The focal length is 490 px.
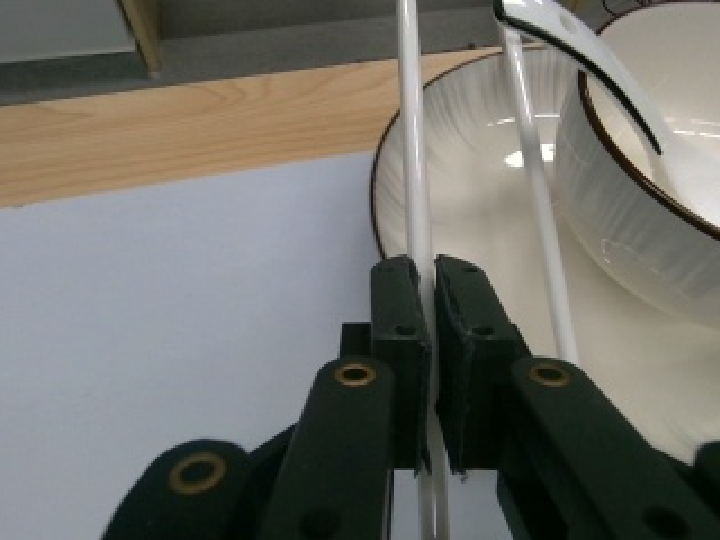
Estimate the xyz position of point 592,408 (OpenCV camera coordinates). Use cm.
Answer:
(3.0, 1.8, 6.1)

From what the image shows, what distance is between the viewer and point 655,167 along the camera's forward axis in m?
0.148

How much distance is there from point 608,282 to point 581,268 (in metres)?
0.010

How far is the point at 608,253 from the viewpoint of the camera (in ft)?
0.443

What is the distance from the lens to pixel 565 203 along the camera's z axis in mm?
147

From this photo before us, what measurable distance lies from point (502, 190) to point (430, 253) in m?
0.089

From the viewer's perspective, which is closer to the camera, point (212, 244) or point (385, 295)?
point (385, 295)

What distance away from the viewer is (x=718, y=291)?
0.115m

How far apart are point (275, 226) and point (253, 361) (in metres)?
0.057

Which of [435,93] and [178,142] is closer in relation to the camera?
[435,93]

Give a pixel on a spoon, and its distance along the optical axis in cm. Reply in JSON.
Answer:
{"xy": [617, 102], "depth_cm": 13.4}

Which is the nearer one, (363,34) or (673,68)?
(673,68)

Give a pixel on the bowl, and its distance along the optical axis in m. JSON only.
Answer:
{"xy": [685, 212], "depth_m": 0.107}

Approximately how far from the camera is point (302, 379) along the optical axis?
16.0 centimetres

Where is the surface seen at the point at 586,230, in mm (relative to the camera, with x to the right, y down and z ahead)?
(66, -12, 140)

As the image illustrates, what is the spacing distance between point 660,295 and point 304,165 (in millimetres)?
145

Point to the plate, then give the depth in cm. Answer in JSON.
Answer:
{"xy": [460, 192], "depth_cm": 19.3}

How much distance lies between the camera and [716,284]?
11.4cm

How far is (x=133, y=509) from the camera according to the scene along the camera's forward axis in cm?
5.2

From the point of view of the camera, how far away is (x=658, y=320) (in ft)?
0.540
